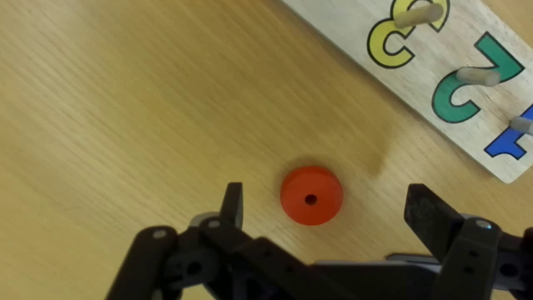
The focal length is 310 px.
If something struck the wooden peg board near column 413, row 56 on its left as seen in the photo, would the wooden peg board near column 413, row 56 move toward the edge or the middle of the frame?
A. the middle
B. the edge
B

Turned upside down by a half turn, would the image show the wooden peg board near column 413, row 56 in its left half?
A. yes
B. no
A

